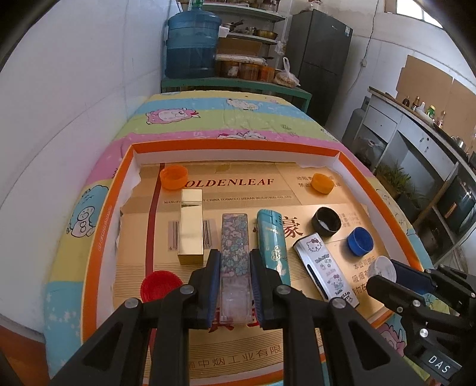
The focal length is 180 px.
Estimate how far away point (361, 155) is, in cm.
124.3
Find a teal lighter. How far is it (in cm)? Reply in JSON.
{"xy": [272, 243], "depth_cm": 13.7}
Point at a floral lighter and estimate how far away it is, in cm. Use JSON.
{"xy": [234, 249], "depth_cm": 12.0}
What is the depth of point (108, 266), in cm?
10.8
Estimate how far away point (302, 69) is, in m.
1.391
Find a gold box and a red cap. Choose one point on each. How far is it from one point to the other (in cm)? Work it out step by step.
Gold box: pixel (191, 226), depth ≈ 13.0 cm
Red cap: pixel (161, 285), depth ≈ 10.7 cm
Offset across the image ≈ 4.3 cm
Depth offset = 13.0 - 10.7 = 2.3 cm
Straight-line distance = √(offset across the image² + depth offset²) = √(4.3² + 2.3²) = 4.9 cm
